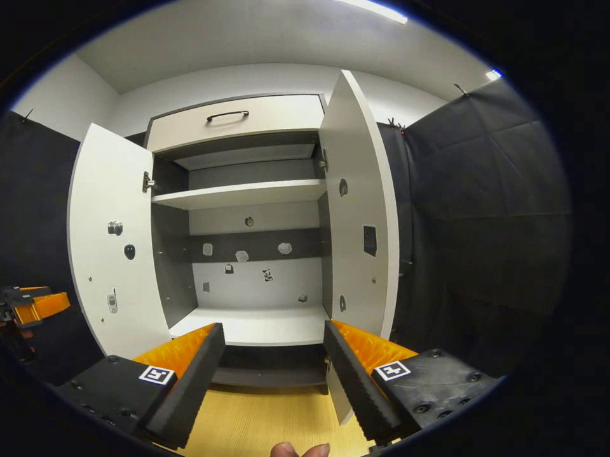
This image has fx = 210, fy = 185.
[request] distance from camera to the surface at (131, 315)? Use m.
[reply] 0.277 m
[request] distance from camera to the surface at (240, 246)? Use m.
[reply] 0.716 m
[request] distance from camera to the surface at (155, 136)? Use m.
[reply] 0.383 m
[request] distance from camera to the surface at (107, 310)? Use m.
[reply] 0.210 m
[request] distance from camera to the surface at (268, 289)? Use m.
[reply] 0.728 m
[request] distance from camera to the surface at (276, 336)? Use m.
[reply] 0.482 m
